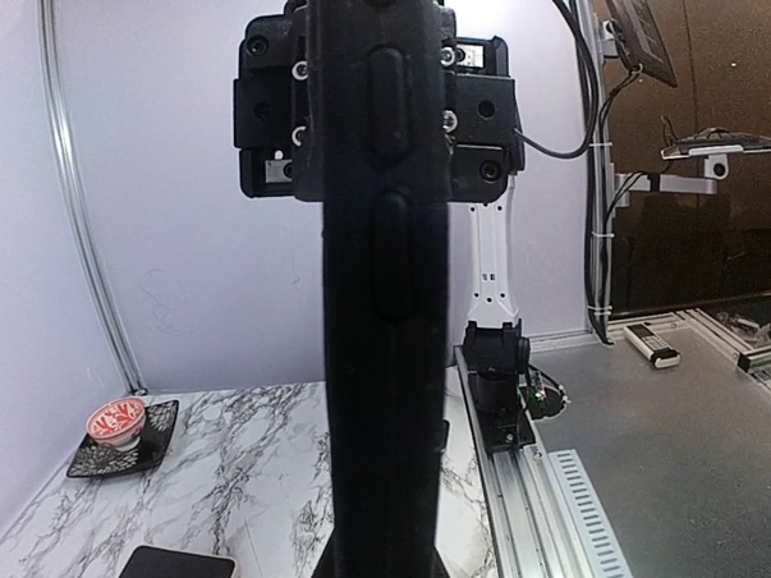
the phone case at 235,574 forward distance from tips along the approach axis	0.178 m.
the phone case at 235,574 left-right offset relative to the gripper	Left: 0.154 m.
